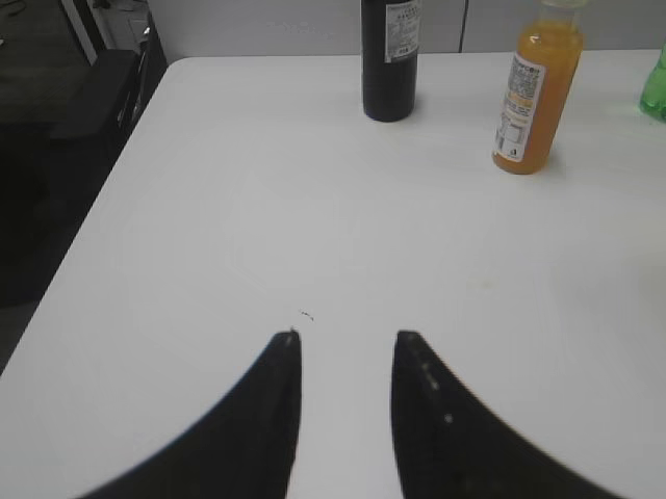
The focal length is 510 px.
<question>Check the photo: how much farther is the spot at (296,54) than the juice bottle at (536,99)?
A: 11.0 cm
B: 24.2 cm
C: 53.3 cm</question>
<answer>B</answer>
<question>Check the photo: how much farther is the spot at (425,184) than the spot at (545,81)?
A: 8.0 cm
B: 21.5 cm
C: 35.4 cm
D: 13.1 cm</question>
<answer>A</answer>
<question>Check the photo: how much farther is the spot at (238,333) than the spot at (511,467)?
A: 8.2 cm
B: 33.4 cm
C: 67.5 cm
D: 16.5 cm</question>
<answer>B</answer>
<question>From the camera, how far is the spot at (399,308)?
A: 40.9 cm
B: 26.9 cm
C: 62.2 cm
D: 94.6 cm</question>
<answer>A</answer>
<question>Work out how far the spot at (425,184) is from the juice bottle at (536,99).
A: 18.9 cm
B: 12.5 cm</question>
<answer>B</answer>
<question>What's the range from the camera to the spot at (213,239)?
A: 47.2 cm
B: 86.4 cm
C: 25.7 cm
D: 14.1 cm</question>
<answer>A</answer>
